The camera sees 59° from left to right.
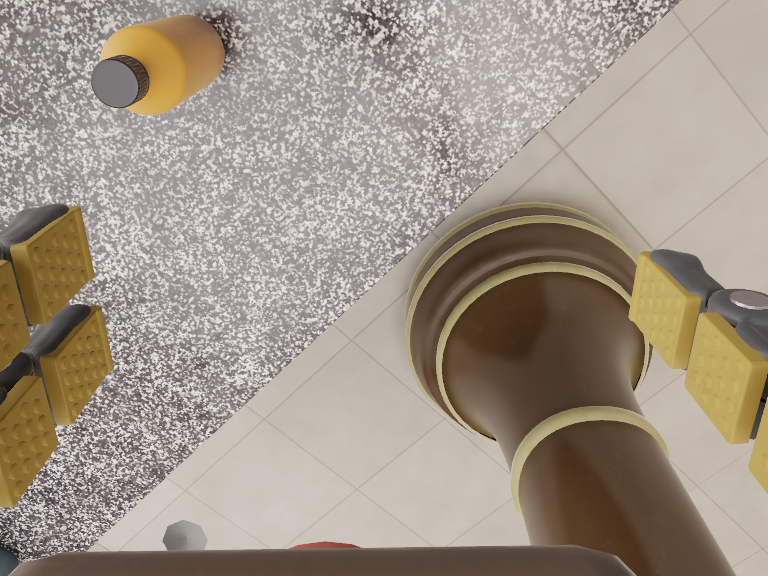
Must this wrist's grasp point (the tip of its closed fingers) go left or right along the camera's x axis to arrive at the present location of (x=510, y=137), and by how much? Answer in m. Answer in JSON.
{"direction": "right", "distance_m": 0.104}

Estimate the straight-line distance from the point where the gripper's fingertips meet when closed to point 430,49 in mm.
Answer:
382

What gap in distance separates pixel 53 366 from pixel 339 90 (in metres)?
0.409

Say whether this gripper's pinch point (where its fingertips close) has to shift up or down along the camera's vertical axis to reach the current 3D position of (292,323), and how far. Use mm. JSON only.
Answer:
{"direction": "down", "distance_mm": 32}

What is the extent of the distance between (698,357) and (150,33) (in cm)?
36.1

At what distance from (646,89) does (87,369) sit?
4.623ft

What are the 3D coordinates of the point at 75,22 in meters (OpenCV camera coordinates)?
(-0.226, -0.194, 0.496)

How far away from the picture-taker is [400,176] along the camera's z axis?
54.6cm

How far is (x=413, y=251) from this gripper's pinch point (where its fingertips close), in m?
1.347

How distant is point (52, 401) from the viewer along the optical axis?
5.94 inches

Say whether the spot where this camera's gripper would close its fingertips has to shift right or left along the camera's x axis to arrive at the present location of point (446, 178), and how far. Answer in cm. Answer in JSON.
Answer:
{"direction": "right", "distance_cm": 5.5}

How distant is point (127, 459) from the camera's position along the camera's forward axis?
0.666 meters

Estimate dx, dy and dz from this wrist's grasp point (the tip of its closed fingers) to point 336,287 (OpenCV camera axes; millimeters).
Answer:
(-37, 0, 419)

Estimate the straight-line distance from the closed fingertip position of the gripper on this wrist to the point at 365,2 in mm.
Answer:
383

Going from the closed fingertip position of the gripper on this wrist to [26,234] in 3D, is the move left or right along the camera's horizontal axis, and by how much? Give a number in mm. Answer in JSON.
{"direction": "left", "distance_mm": 69}

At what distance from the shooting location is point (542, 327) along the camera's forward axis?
3.982 ft

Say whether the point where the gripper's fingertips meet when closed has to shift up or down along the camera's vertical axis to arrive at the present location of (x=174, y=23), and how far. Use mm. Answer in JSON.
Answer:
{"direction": "up", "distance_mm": 169}

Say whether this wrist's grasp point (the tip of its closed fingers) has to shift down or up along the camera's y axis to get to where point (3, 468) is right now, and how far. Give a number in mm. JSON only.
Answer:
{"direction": "down", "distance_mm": 34}

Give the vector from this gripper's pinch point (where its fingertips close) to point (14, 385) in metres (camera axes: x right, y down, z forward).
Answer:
(-0.072, 0.021, -0.029)

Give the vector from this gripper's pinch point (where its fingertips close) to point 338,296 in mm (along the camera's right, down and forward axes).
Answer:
(-35, 8, 423)
